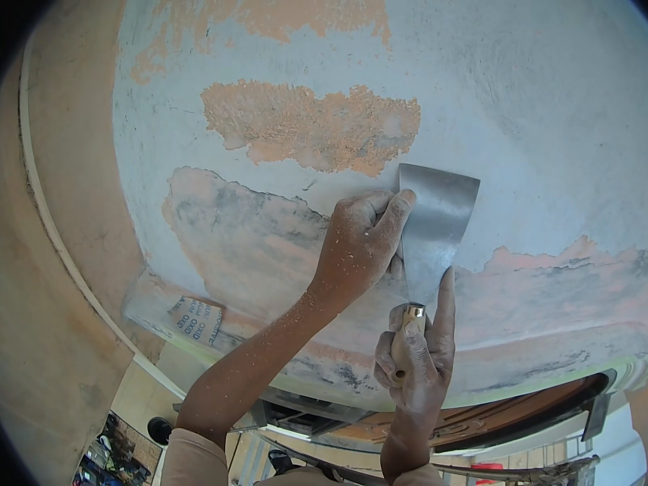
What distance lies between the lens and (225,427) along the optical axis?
8.35 inches

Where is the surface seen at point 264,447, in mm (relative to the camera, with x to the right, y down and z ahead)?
(-487, 1506, 1353)

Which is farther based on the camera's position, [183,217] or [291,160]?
[183,217]

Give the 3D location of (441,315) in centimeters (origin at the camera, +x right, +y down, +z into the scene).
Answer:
(10.0, 6.3, 19.2)

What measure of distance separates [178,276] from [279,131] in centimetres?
34.8

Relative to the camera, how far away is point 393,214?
18.6cm

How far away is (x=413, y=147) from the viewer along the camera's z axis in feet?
0.616

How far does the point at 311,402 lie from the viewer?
74.6 centimetres

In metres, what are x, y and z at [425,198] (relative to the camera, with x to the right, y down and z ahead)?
(0.086, -0.039, 0.198)

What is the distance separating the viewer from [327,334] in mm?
394

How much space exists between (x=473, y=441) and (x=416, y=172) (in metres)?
2.855

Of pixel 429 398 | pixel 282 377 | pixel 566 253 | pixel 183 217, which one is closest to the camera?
pixel 429 398

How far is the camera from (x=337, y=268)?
185mm

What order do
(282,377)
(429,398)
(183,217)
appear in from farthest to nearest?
(282,377) > (183,217) > (429,398)

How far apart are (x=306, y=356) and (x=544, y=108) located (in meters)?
0.464

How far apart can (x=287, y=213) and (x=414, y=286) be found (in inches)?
5.82

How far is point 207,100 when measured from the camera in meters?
0.195

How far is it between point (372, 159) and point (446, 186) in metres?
0.068

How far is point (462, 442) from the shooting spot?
165.8 centimetres

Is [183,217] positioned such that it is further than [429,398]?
Yes

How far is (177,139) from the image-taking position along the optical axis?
22.9 cm

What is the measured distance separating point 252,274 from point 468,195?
11.28 inches

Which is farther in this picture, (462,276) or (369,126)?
(462,276)
